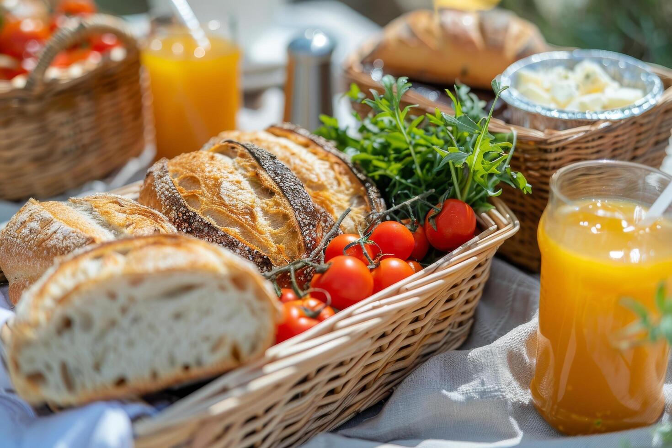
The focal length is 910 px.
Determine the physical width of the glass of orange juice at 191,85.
9.1 centimetres
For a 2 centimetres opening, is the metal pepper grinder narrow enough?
no
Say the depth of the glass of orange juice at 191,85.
90.4 centimetres
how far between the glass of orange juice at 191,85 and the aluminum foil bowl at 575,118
38.5 centimetres
